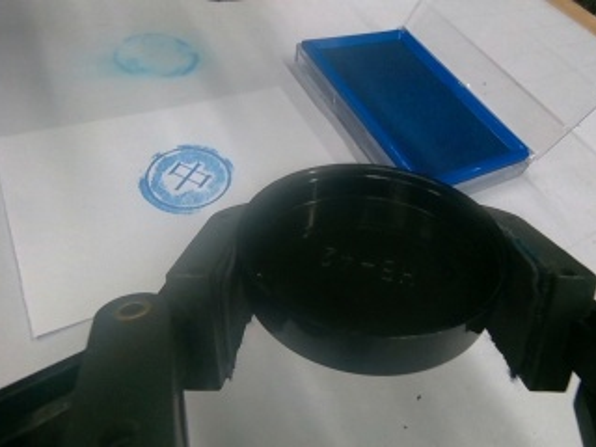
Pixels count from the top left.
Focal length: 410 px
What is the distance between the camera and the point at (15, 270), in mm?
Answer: 163 millimetres
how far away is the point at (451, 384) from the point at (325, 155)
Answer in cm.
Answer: 12.9 centimetres
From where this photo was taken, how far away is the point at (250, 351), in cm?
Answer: 15.4 centimetres
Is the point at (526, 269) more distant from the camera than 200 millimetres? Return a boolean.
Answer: false
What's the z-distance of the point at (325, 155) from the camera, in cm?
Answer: 22.1 centimetres
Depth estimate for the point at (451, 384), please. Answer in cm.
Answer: 15.5 centimetres
